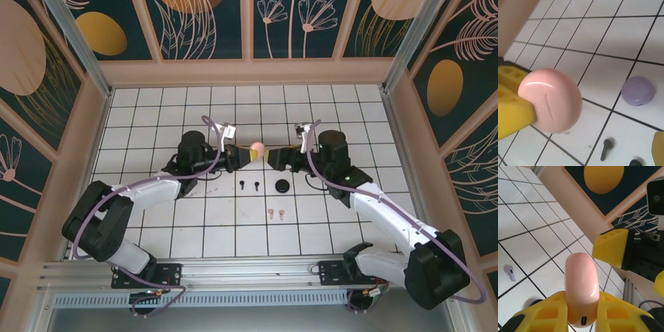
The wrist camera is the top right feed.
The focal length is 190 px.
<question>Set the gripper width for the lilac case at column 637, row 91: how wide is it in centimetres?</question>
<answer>4.9</answer>
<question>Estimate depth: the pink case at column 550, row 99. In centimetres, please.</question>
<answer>12.8</answer>
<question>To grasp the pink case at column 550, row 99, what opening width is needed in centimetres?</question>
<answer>3.3</answer>
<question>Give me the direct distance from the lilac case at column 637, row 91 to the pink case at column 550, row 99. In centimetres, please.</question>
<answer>20.3</answer>
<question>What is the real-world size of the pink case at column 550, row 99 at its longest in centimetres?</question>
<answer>4.7</answer>
